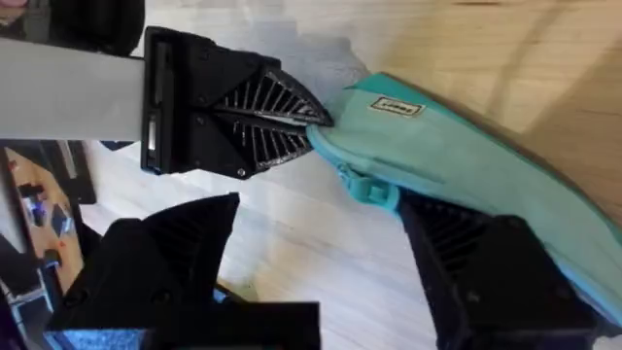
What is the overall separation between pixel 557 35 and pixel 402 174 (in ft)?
0.426

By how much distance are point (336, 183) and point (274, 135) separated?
0.382 feet

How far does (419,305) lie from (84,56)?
32.7 cm

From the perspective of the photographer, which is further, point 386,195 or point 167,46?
point 167,46

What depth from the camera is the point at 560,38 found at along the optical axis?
21.6 cm

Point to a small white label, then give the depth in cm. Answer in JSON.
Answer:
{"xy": [394, 107], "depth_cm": 24.8}

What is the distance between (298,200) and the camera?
1.266ft

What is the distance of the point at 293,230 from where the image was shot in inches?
15.97

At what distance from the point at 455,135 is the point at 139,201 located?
1.847 feet

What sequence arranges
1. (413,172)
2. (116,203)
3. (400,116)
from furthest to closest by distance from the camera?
(116,203), (400,116), (413,172)

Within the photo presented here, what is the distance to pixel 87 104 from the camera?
0.222 m

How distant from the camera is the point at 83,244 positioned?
133.0 cm

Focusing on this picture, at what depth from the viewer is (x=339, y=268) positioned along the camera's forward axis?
377 millimetres

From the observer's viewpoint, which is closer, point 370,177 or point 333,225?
point 370,177

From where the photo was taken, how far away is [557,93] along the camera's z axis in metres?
0.225

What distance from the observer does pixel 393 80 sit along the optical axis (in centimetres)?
27.5

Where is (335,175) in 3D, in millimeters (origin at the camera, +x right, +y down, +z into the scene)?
(20, 5, 347)

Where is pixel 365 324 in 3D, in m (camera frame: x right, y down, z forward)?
(0.053, 0.164, 0.377)
